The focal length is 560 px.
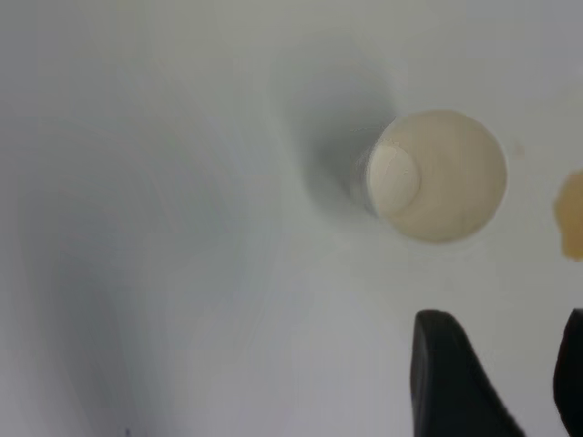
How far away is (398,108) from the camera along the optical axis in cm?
47.4

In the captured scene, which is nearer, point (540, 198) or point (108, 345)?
point (108, 345)

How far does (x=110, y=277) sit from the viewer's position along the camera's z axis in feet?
1.465

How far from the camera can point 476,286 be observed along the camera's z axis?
0.492 m

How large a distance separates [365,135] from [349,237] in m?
0.087

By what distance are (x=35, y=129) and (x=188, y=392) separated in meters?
0.240

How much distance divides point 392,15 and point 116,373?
0.371 m

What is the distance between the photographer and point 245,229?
1.511 ft

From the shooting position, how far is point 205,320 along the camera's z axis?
0.459 m

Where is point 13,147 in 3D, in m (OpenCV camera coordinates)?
(-0.218, -0.059, 0.431)

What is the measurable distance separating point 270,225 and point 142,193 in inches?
4.15

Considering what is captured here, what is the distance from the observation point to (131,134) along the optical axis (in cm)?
44.4

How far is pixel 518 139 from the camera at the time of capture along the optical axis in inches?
19.35

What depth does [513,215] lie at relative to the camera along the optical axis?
49.4 cm

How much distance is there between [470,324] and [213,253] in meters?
0.232

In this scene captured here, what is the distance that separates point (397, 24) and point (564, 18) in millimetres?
152

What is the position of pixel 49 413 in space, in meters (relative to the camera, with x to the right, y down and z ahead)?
(-0.196, 0.149, 0.445)

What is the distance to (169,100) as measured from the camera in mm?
447

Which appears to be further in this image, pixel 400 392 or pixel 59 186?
pixel 400 392

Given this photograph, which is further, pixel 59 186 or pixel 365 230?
pixel 365 230

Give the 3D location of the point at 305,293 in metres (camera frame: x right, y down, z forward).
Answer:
(0.007, 0.058, 0.470)
